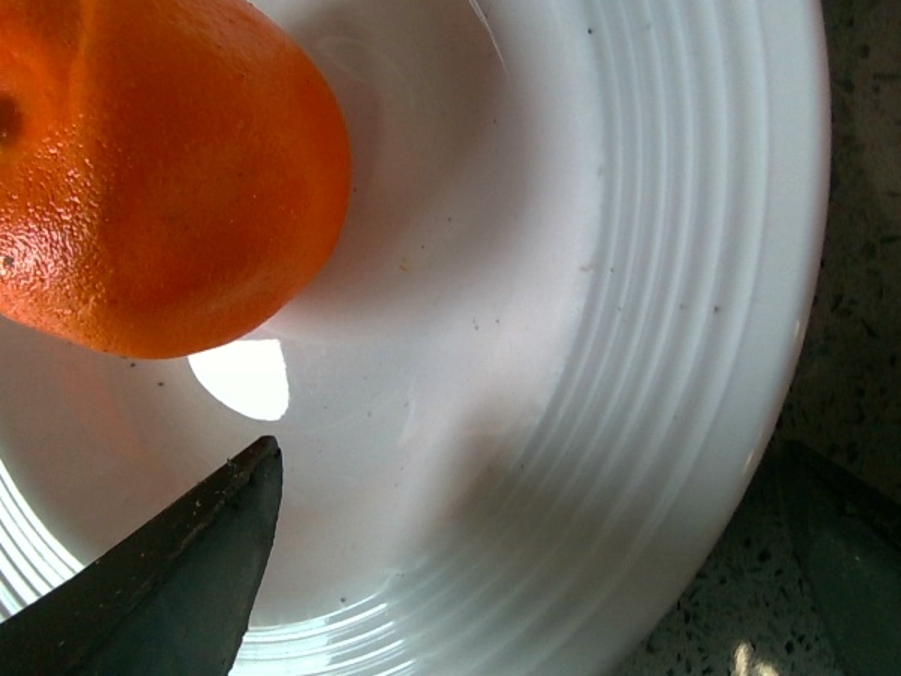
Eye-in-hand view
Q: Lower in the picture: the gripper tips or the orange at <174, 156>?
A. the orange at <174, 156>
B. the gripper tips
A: B.
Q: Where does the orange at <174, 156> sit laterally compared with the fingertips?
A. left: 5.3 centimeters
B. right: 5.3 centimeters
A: A.
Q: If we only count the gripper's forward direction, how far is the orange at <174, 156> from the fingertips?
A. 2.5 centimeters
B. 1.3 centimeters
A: B.
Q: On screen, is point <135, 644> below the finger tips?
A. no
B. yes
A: B.
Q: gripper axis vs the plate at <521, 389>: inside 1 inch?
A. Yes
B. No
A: A.
